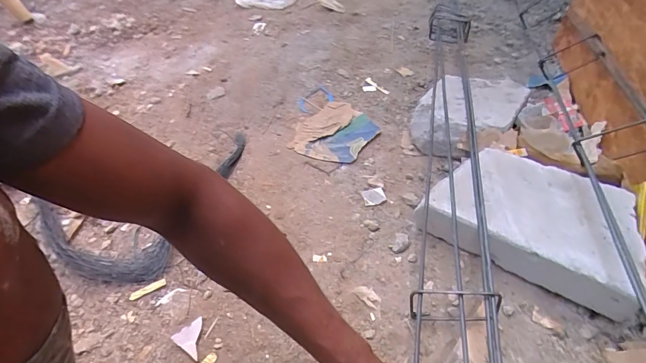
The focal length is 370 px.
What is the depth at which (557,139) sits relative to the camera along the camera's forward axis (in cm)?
70.1

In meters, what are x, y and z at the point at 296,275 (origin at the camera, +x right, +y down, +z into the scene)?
(-0.025, 0.090, 0.353)

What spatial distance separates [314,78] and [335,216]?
0.492 metres

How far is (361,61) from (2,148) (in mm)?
988

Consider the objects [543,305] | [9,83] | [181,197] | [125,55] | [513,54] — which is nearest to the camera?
[9,83]

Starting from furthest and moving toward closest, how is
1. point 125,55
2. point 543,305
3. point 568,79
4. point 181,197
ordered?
point 125,55 > point 568,79 > point 543,305 > point 181,197

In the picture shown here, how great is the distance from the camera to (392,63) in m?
1.027

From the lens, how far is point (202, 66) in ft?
3.751

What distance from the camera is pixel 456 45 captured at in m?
1.008

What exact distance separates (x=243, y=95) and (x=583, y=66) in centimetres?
79.3

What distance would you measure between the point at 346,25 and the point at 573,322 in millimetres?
1038

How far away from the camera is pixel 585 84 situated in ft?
2.530

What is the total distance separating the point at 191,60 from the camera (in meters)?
1.220

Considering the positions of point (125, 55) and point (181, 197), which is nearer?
point (181, 197)

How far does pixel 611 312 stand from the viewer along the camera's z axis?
504 mm

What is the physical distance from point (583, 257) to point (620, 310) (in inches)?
3.23

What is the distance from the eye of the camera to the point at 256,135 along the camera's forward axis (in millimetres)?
925

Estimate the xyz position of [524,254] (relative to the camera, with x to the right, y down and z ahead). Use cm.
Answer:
(29.2, 10.5, 53.9)

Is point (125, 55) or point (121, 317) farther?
point (125, 55)

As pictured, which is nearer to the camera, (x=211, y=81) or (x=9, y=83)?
(x=9, y=83)

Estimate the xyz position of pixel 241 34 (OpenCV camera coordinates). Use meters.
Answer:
(-0.281, -0.508, 1.284)

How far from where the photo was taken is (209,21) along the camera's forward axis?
142.3 cm

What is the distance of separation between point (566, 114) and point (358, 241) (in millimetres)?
504
